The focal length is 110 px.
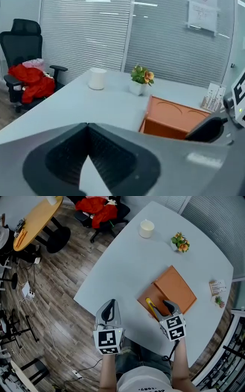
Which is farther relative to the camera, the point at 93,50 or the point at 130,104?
the point at 93,50

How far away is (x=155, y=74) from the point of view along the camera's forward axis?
1106 mm

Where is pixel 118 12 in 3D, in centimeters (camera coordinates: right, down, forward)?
(1.2, -75.7, 83.9)

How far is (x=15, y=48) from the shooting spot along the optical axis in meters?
0.673

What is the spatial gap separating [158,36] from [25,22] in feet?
4.302

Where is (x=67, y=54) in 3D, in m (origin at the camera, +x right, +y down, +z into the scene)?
(-0.580, -0.454, 1.040)

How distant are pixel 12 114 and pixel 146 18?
70.99 inches

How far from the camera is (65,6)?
79.8 cm

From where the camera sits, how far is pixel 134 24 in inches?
35.31

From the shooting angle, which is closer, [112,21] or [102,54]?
[112,21]

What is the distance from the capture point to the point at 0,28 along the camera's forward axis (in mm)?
857

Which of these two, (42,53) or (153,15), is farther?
(42,53)

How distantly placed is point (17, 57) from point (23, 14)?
2.401 ft

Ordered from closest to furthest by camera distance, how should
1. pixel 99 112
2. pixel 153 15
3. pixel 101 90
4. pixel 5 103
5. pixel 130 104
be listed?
pixel 99 112, pixel 130 104, pixel 101 90, pixel 153 15, pixel 5 103

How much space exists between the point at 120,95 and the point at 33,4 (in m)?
1.508

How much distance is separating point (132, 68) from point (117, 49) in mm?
230

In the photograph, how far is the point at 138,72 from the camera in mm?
524

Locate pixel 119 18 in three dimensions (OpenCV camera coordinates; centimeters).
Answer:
(1.3, -70.6, 86.5)

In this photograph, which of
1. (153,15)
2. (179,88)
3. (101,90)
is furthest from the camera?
(153,15)

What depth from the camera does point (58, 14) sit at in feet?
2.734

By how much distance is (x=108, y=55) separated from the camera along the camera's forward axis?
102.9cm

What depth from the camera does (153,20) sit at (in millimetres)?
877

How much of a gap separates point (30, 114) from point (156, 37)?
1.077 meters
